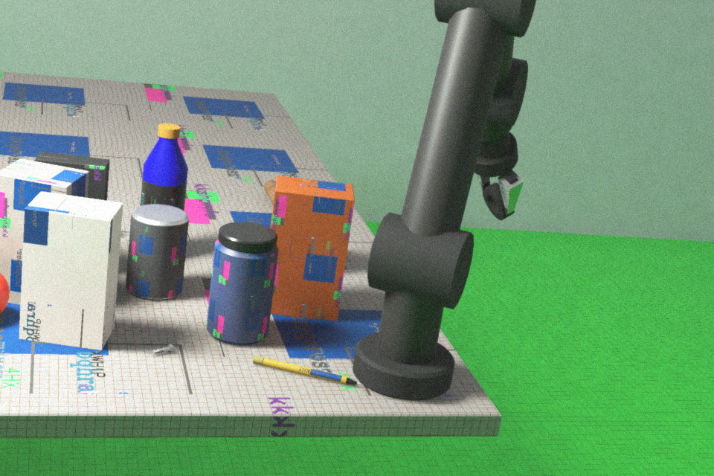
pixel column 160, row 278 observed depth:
1.46 m
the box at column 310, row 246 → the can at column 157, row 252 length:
0.20 m
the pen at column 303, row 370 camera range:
1.33 m
